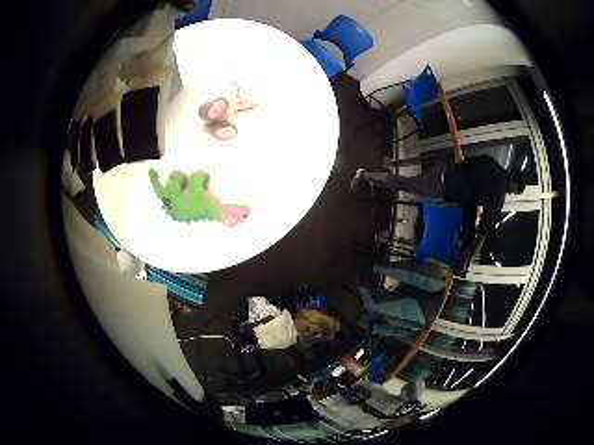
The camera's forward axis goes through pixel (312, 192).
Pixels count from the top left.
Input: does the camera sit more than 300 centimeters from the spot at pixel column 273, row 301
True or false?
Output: false
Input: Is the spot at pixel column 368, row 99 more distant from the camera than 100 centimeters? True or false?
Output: true
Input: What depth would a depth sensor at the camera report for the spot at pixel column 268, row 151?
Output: roughly 41.1 centimeters
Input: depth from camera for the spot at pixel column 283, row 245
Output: roughly 115.4 centimeters
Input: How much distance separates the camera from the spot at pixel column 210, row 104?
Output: roughly 24.4 centimeters
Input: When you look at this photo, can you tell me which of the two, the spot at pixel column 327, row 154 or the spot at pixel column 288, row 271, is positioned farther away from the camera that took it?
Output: the spot at pixel column 288, row 271
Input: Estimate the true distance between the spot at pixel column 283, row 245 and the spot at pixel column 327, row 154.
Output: roughly 95.5 centimeters
